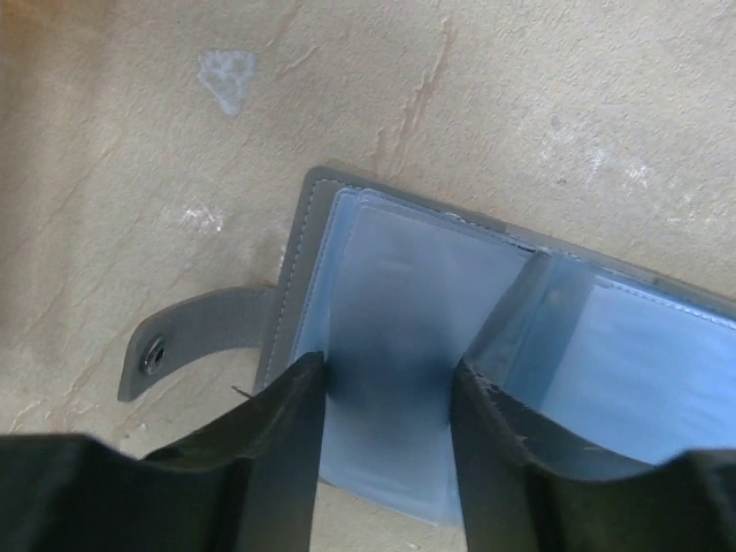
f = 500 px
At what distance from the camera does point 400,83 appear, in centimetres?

13.5 centimetres.

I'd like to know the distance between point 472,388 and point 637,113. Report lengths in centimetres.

8.5 centimetres.

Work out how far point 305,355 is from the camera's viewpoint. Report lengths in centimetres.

14.0 centimetres.

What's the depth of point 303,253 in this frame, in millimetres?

150 millimetres.

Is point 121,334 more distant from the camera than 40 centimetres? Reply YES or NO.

NO.

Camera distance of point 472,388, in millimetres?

110 millimetres.

